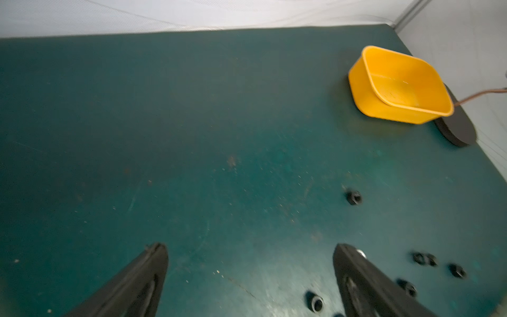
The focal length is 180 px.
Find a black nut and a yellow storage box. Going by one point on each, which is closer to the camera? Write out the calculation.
Black nut: at (354, 198), depth: about 33.7 cm
Yellow storage box: at (397, 85), depth: about 50.2 cm
Depths: 33.7 < 50.2
Closer to the camera: black nut
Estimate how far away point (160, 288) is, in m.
0.089
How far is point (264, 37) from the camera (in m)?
0.442
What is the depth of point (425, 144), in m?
0.457
